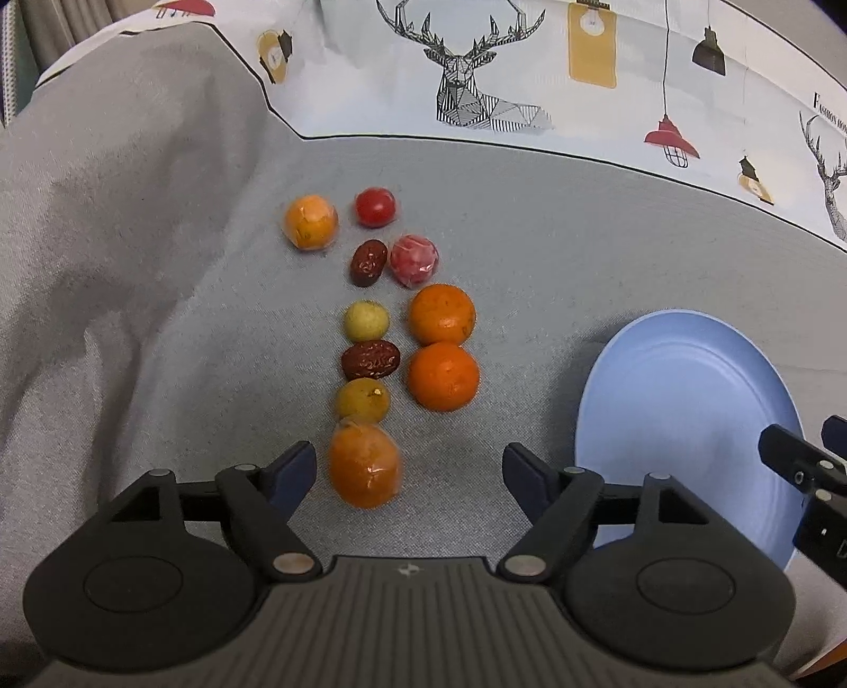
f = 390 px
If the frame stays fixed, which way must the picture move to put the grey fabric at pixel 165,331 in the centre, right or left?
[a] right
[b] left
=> [a]
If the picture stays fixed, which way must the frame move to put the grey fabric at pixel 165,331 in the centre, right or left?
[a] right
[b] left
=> [b]
